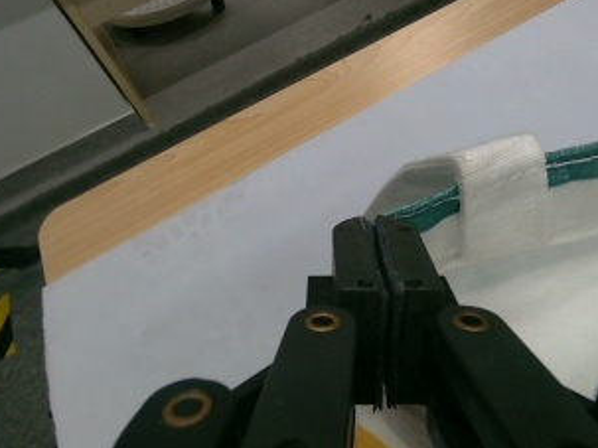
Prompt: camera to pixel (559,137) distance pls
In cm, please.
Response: roughly 28.3 cm

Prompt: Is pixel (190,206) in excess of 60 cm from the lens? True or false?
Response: false

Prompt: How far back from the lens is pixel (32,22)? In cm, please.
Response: roughly 106.0 cm

